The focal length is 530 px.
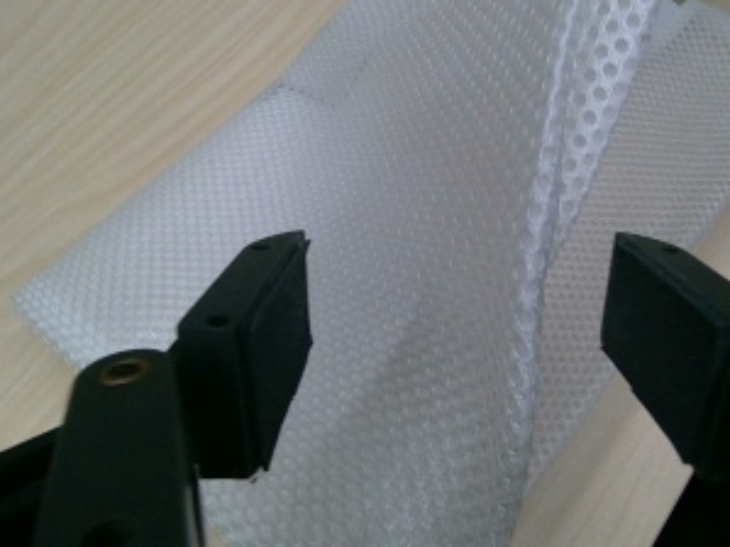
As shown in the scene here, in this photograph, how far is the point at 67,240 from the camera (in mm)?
238

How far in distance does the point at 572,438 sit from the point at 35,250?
23.1 centimetres

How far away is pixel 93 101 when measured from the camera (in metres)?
0.27

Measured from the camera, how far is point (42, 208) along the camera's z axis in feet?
0.81

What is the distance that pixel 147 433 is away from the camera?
0.209 ft

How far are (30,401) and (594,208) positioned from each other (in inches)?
9.27

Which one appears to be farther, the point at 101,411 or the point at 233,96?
the point at 233,96

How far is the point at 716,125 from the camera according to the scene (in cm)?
22.5

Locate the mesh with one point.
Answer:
(430,162)

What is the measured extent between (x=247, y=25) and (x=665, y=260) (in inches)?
9.85

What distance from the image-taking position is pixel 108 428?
0.07 m

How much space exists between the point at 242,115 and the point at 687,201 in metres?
0.20

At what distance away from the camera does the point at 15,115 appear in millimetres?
267

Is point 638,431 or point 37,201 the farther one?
point 37,201

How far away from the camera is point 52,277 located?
21.8 centimetres

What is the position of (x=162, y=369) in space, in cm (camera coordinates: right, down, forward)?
(-2.7, 1.3, 7.5)

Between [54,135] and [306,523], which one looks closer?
[306,523]

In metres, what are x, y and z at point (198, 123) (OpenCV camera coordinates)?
(-0.076, -0.070, 0.255)
